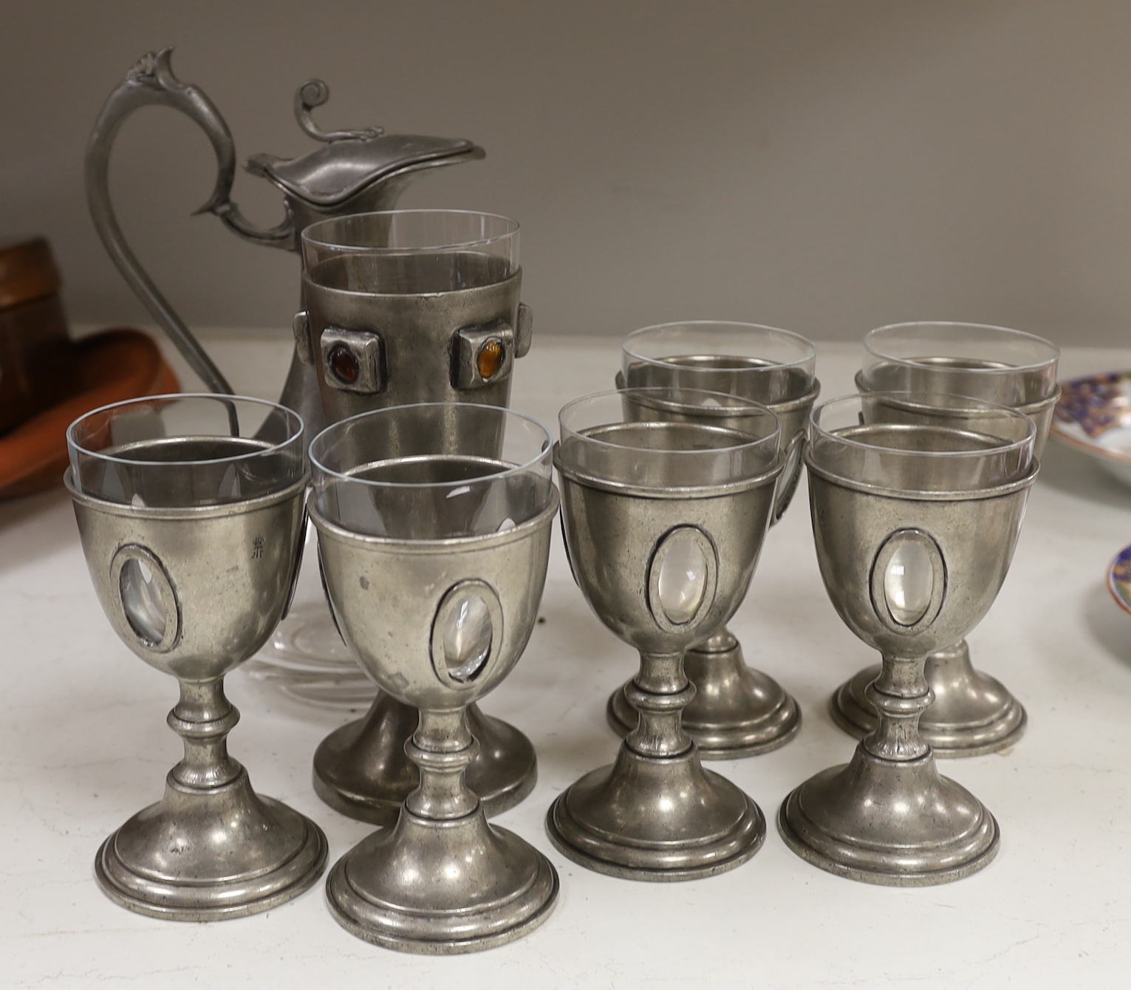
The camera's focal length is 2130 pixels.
**What's the real length of the pewter goblet at x=413, y=354, longest dimension (cm)? Tell me briefly.**
20.3 cm, roughly.

**How far from the camera would you say the clear glass cup at x=428, y=480 is (cm)? Tell me briefly.**
65.2 cm from the camera.

**So how long's the goblet base at x=210, y=854 (cm)? Answer in a sentence.**
I'd guess 7.3 cm.

**Is the pewter claret jug's width bigger than 30 cm? True or false?**
False.

**Can you estimate how wide the jug's curved handle actually is (cm)? Tell me briefly.**
7.4 cm, roughly.

